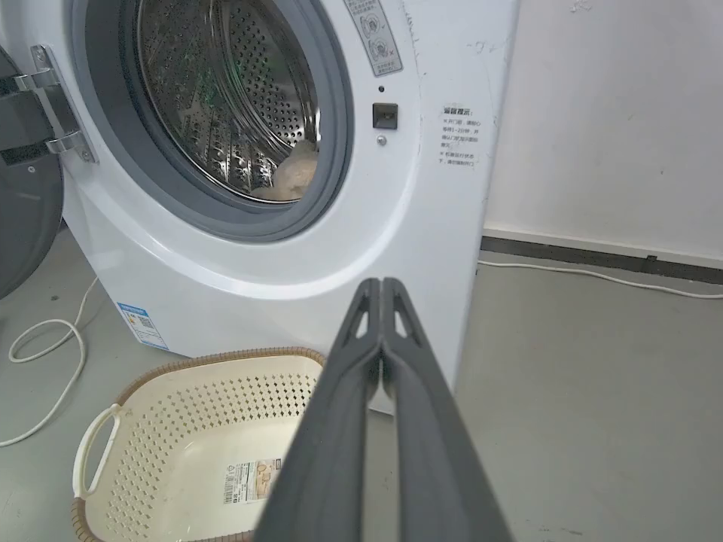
**In this picture, how far from the camera is the spot at [0, 68]?**
38.7 cm

**Does the camera see the spot at [630, 251] at a greater distance than the spot at [404, 170]? True or false?**
True

**What's the distance to the spot at [633, 326] from the camera position?**
73.7 cm

**Pick the farther one: the spot at [203, 482] or the spot at [136, 41].**
The spot at [203, 482]

